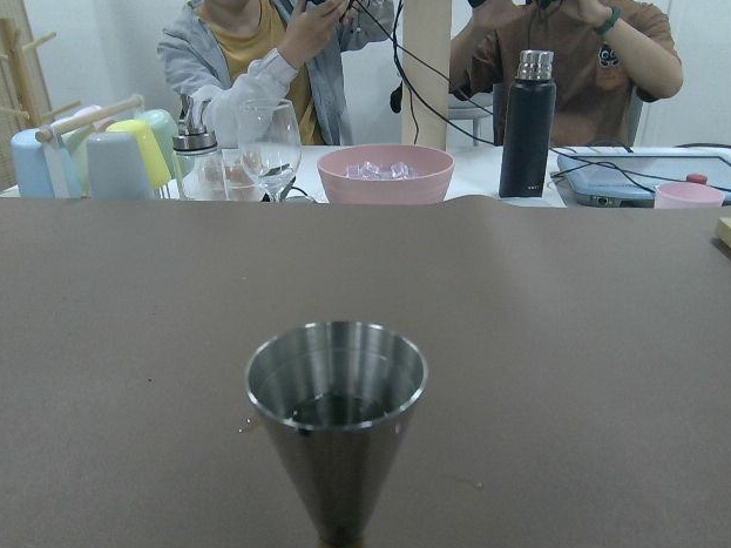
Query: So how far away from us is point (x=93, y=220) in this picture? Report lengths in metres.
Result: 0.570 metres
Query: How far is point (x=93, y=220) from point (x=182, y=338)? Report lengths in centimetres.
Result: 28.0 centimetres
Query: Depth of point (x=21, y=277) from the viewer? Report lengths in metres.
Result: 0.452 metres
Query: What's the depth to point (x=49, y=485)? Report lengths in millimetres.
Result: 255 millimetres
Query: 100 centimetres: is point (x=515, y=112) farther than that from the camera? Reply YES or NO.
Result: NO
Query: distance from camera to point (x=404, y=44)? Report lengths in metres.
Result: 1.068 metres
